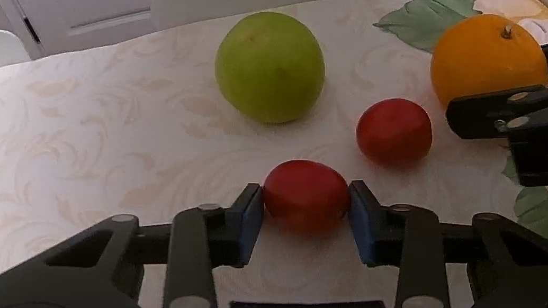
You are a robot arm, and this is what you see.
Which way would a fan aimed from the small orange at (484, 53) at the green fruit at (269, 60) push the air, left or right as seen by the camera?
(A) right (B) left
B
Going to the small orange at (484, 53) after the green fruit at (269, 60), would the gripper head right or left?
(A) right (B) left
A
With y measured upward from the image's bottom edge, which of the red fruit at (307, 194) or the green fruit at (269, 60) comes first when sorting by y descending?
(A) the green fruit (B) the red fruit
A
